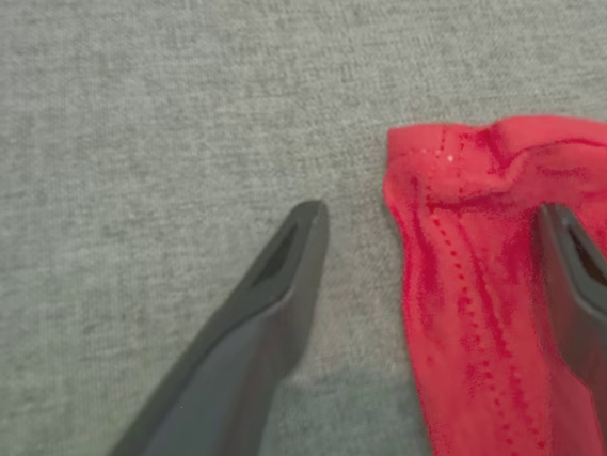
1. distance camera the point at (488, 379)
87 millimeters
2. How far back from the lens is the point at (366, 126)?
106 millimeters
3. The point at (161, 11) is how far from the camera?
115 millimeters
4. Not the pixel distance, the real one: how far is the point at (339, 415) from the point at (497, 285)?
36 millimeters
5. In this image, is the point at (339, 415) over 200 millimeters away from the camera?
No
6. I'd like to know the distance between the point at (54, 411) and the point at (323, 216).
52 millimeters
7. Give me the depth of the point at (323, 216).
96 millimeters
